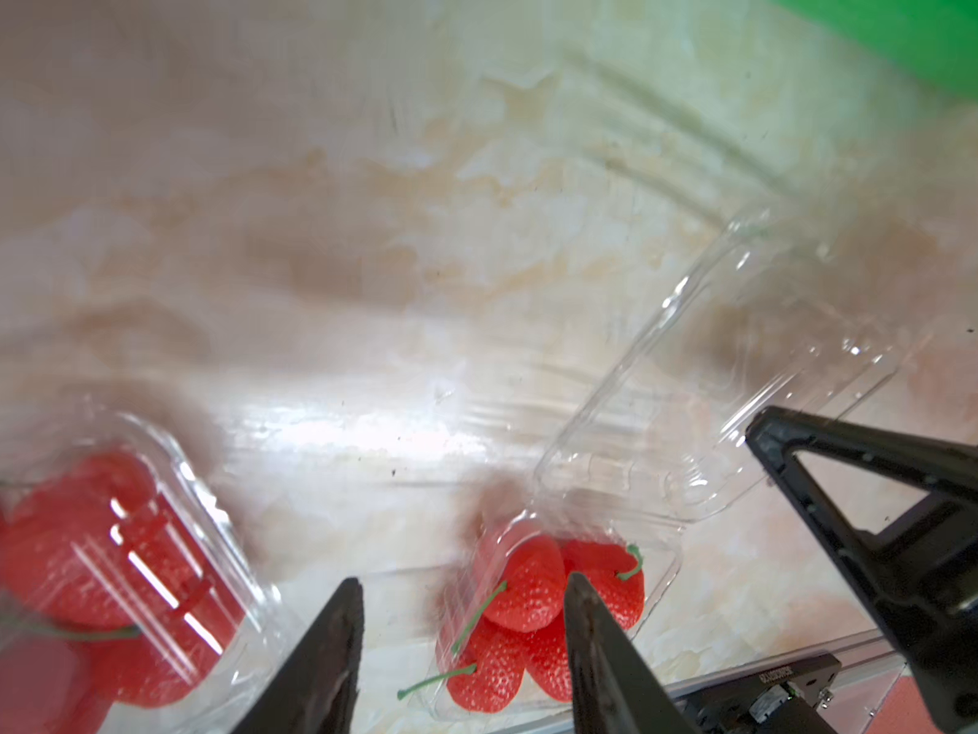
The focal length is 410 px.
Question: How far is the fingertip position from the strawberry at (606,561)?
Answer: 4 inches

Question: How far is the fingertip position from the container at (73,607)?
Answer: 4 inches

